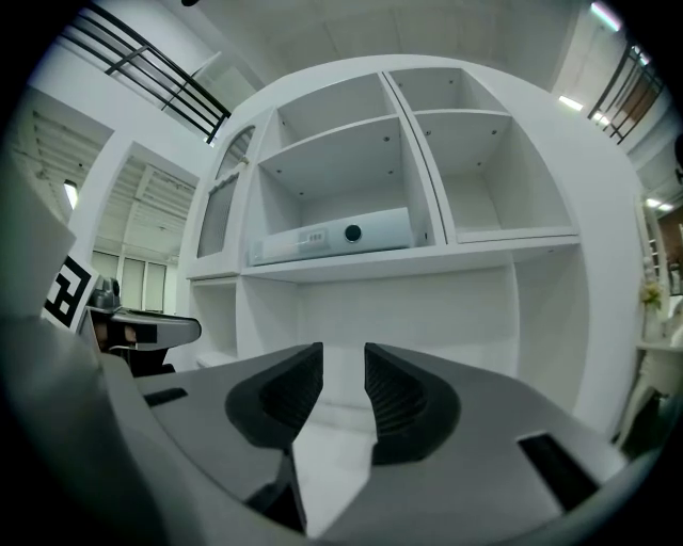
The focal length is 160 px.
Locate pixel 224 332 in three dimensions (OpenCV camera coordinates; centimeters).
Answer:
(-44.1, 23.6, 49.2)

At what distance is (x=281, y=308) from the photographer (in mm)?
454

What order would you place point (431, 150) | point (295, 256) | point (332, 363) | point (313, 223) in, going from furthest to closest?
point (313, 223)
point (332, 363)
point (431, 150)
point (295, 256)

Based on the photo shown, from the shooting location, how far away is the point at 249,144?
40.8 cm

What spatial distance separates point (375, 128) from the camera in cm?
30.3

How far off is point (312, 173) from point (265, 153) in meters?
0.168

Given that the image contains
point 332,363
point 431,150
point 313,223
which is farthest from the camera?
point 313,223

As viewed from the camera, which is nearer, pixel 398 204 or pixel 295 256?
pixel 295 256

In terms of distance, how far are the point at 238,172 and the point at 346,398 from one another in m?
0.789

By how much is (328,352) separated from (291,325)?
0.484 ft

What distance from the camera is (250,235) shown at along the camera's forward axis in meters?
0.362

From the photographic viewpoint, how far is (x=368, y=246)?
0.796 ft

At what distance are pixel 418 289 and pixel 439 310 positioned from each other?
0.277ft

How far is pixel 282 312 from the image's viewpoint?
0.459 m

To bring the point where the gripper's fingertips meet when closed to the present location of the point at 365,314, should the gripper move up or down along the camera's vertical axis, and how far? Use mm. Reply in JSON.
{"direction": "down", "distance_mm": 85}

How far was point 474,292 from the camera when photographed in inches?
15.11

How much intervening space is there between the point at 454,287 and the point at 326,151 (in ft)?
1.684

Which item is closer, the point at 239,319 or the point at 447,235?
the point at 447,235

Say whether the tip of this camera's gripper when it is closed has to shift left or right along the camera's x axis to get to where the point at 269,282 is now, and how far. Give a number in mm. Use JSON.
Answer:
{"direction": "left", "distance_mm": 198}

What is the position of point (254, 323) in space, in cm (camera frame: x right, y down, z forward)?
(-21.9, 13.5, 35.2)

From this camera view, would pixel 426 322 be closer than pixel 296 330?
Yes

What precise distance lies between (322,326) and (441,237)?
17.20 inches

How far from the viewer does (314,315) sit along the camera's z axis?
52.7 cm

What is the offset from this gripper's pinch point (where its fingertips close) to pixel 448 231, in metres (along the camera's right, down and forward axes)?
(0.159, -0.106, 0.102)

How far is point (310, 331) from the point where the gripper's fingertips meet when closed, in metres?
0.459

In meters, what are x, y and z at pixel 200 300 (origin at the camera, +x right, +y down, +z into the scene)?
(-0.476, 0.105, 0.423)

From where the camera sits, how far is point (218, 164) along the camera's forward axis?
47.3cm
